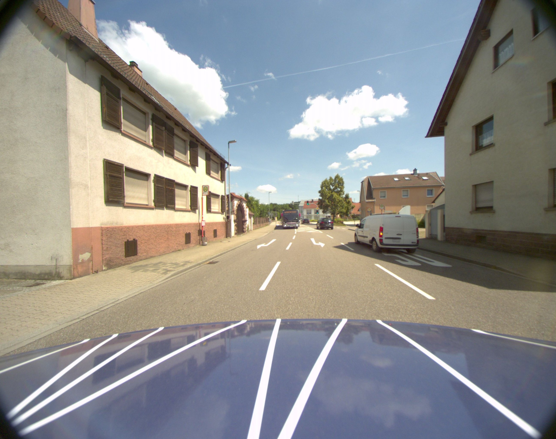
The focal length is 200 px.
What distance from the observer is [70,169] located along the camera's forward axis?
212 inches

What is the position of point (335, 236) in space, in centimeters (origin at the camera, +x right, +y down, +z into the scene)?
(503, 134, 1738)

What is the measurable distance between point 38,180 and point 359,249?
12476mm

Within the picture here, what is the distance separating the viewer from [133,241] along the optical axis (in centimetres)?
730

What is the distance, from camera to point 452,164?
11.2 meters

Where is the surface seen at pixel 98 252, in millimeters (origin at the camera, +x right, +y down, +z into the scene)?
(-5614, 969, 6068)

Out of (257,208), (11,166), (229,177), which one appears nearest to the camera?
(11,166)

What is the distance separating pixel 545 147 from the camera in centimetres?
661

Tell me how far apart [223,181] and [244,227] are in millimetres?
8481

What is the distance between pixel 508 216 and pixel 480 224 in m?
1.47

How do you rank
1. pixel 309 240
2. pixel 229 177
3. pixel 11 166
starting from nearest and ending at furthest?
pixel 11 166 < pixel 309 240 < pixel 229 177

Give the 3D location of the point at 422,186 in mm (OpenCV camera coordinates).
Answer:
(24383, -5951, 33162)

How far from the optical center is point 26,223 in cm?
540

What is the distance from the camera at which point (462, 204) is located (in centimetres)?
1040

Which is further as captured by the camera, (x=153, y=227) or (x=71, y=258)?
(x=153, y=227)

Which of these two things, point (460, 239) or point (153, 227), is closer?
point (153, 227)

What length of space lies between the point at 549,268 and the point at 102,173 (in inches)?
557

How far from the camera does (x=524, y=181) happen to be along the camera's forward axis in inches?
288

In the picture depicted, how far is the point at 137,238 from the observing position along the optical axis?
7.50m

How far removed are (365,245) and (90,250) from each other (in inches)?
455

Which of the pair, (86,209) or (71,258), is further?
(86,209)

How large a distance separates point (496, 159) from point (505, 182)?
3.62 ft

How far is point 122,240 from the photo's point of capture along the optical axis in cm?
686
